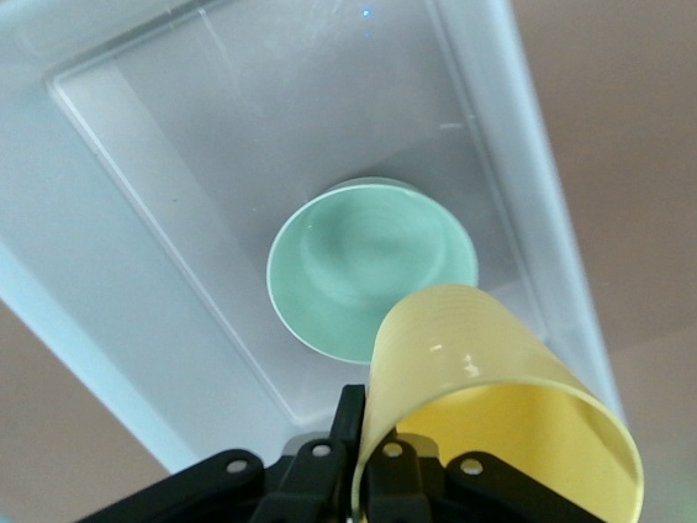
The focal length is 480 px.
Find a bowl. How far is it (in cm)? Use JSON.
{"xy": [370, 270], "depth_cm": 31.7}
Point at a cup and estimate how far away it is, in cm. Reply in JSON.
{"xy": [494, 412], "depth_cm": 21.1}
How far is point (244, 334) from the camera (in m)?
0.343
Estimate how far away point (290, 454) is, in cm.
12.5
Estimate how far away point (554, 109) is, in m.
0.281
